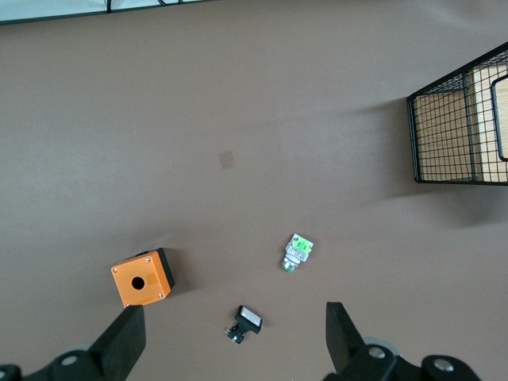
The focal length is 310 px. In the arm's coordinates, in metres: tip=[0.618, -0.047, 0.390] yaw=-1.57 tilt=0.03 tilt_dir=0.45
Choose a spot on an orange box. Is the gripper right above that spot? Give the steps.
Orange box: at (144, 277)
Going straight down, the gripper lands at: (253, 213)
Offset right in the image ≈ -0.182 m
Offset up in the image ≈ -0.095 m
Image right, in the arm's axes = (cos(yaw), sin(yaw)) = (cos(-1.57), sin(-1.57)) = (0.001, -1.000)
Image up, in the arm's axes = (-sin(yaw), cos(yaw)) = (1.000, 0.001)
Move = offset right × image right + offset up × image up = -0.182 × (0.001, -1.000) + (-0.095) × (1.000, 0.001) = (-0.095, 0.182) m
Target = tip + move = (0.618, -0.047) + (-0.095, 0.182) = (0.523, 0.135) m
Distance to move = √((-0.095)² + 0.182²) = 0.205 m
Lined up (within 0.02 m)? 0.205 ≥ 0.02, so no
